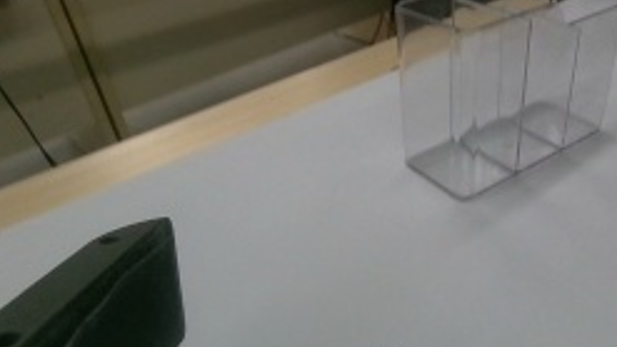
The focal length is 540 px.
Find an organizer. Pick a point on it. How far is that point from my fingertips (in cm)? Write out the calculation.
Where the fingertips would meet: pixel (424, 238), depth ~ 11.4 cm
Organizer: pixel (510, 33), depth ~ 26.5 cm
Forward = object depth - fingertip depth = 26.5 - 11.4 = 15.1 cm
Right of the fingertips ~ 5.5 cm
Down from the fingertips ~ -9.1 cm
Distance = sqrt(forward**2 + right**2 + down**2) = sqrt(15.1**2 + 5.5**2 + (-9.1)**2) = 18.5 cm
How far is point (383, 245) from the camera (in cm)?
28.6
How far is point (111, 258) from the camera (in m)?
0.073
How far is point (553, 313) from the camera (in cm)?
24.1
